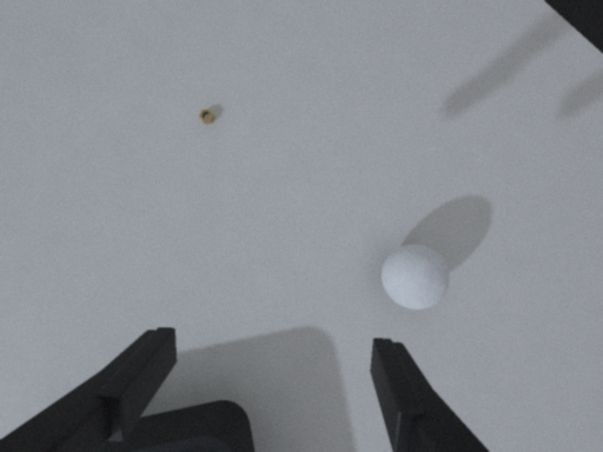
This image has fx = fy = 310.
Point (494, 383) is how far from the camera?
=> It's roughly 22.2 centimeters from the lens.
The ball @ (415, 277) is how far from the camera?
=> It's roughly 18.8 centimeters from the lens.
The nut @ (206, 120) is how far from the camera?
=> It's roughly 23.4 centimeters from the lens.
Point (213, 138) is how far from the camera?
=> It's roughly 23.8 centimeters from the lens.
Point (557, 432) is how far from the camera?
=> It's roughly 21.9 centimeters from the lens.
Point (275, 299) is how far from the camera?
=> It's roughly 22.6 centimeters from the lens.
